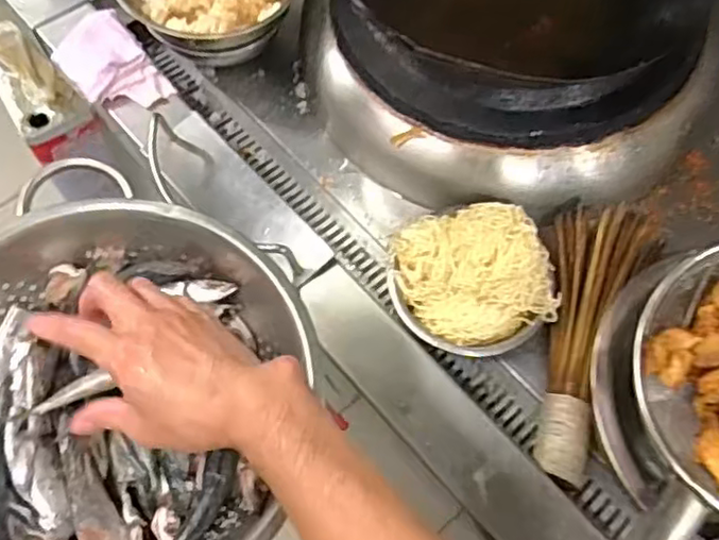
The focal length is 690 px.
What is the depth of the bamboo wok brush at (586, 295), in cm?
69.6
